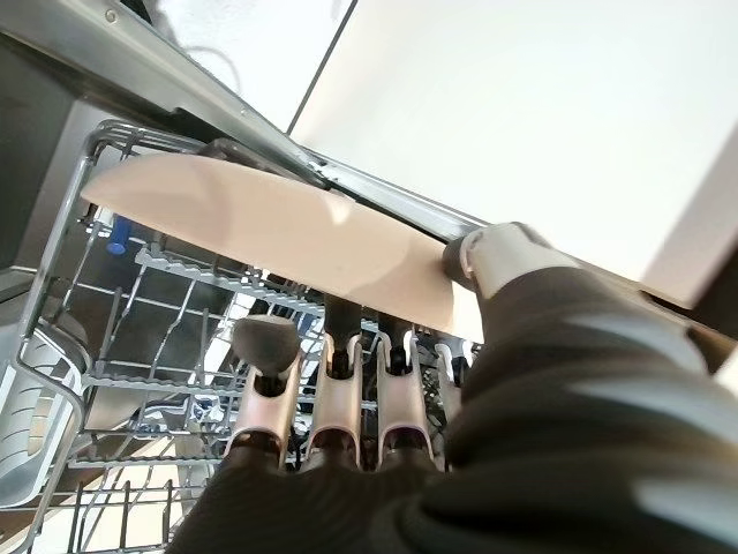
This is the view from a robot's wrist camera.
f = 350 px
The surface at (608, 262) sits 244 millimeters from the camera.
In the depth comparison of the surface at (517, 208) and the surface at (388, 279), the closer one is the surface at (388, 279).
The surface at (52, 441) appears at a camera distance of 254 millimeters.
Seen from the camera, the surface at (126, 197) lies at a depth of 99 millimeters.
The depth at the surface at (413, 301) is 115 millimeters.
Measured from the camera, the surface at (156, 215) is 100 millimeters away.
